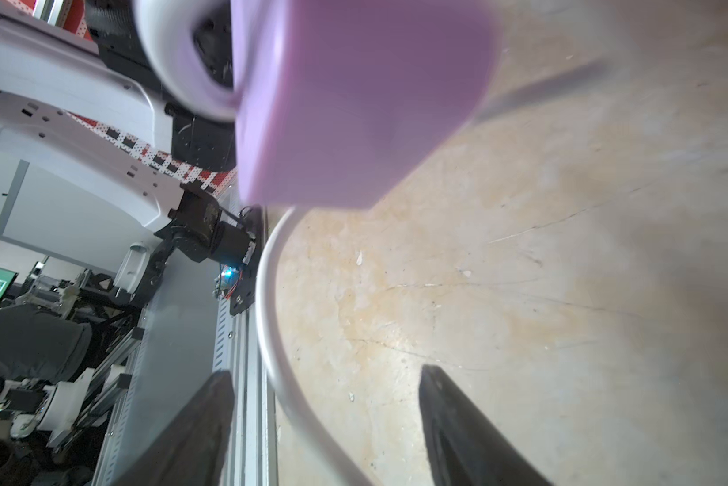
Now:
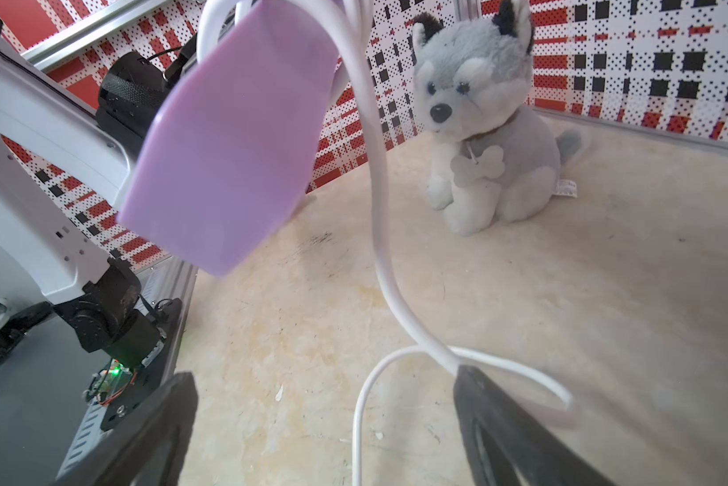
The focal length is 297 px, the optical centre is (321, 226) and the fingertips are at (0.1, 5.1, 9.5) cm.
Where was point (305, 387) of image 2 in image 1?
[383, 247]
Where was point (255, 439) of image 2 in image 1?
[346, 299]
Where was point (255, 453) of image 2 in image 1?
[349, 310]
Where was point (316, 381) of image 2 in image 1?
[393, 239]
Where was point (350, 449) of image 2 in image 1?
[437, 291]
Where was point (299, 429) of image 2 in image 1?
[383, 283]
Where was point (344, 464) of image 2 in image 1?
[433, 304]
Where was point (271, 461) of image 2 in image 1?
[364, 313]
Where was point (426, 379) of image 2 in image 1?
[519, 206]
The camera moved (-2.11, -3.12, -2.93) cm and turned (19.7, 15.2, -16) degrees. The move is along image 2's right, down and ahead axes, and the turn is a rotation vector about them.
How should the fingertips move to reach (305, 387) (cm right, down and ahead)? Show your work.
Match in image 1: (383, 247)
Lens distortion: small, but non-square pixels can throw off triangulation
Estimated depth ≈ 32.1 cm
Right of the camera ≈ -1.7 cm
Down from the camera ≈ 16.2 cm
From the fingertips = (right, down, depth) − fingertips = (-1.7, 16.2, 32.1) − (0.1, 5.1, 9.5) = (-1.8, 11.1, 22.6) cm
Between the fingers? no
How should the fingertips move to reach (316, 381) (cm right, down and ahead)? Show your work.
Match in image 1: (393, 239)
Lens distortion: small, but non-square pixels can throw off triangulation
Estimated depth ≈ 32.0 cm
Right of the camera ≈ -0.5 cm
Down from the camera ≈ 15.6 cm
From the fingertips = (right, down, depth) − fingertips = (-0.5, 15.6, 32.0) − (0.1, 5.1, 9.5) = (-0.6, 10.5, 22.5) cm
Between the fingers? no
